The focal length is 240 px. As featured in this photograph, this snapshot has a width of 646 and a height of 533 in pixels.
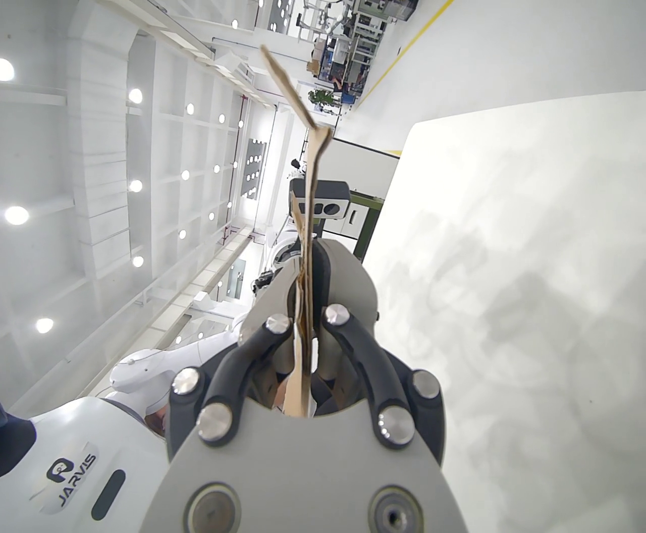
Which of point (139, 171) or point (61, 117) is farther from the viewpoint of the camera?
point (139, 171)

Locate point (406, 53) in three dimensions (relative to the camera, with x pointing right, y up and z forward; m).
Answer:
(1.070, 2.426, 2.806)

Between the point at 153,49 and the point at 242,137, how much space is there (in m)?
3.048

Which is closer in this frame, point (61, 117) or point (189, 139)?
point (61, 117)

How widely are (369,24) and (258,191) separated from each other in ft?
15.018

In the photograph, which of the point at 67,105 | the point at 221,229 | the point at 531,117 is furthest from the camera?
the point at 221,229

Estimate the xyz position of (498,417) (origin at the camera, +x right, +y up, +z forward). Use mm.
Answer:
(157, -144, 193)

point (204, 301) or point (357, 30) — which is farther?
point (204, 301)

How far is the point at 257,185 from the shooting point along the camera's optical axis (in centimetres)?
704.6

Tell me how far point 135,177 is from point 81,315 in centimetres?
268.1

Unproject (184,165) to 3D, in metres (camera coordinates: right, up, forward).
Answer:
(-3.050, 1.961, 5.357)

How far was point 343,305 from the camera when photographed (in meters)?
0.094

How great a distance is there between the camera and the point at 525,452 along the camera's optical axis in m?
0.162

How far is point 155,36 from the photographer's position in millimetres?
3635

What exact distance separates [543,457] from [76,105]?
5270 mm

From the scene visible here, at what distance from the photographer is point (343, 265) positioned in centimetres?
10.7

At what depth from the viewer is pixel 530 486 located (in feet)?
0.489

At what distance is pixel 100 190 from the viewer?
12.662ft

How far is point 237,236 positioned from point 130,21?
4.908 m

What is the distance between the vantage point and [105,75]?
11.077 feet

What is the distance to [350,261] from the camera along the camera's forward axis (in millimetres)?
109

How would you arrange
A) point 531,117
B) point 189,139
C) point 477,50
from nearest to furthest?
point 531,117 → point 477,50 → point 189,139

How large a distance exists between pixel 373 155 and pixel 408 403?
166.7 centimetres
